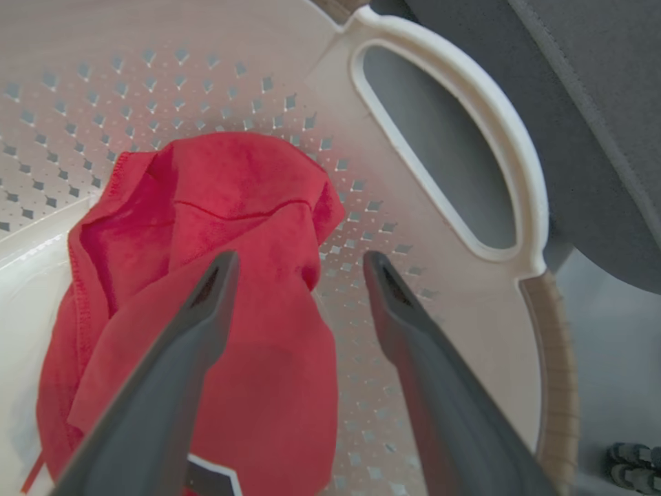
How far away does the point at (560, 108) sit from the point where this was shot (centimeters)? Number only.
23.7
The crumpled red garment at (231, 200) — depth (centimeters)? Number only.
13.3
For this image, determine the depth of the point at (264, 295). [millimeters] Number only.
122
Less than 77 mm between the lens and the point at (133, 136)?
no
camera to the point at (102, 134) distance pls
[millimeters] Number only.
150
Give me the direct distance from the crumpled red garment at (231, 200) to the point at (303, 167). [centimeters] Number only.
3.2
